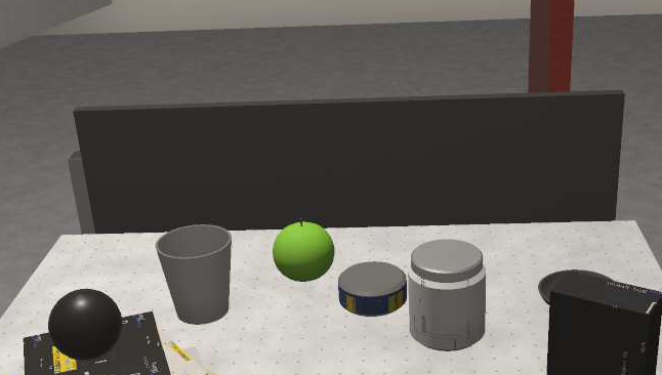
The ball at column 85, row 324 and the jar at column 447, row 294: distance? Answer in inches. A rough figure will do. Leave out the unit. 15
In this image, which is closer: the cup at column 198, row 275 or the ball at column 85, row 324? ball
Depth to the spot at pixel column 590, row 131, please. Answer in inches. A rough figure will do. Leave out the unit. 57
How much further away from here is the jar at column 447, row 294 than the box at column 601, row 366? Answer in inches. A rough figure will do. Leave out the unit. 8
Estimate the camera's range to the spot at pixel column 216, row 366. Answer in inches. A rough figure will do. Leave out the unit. 42
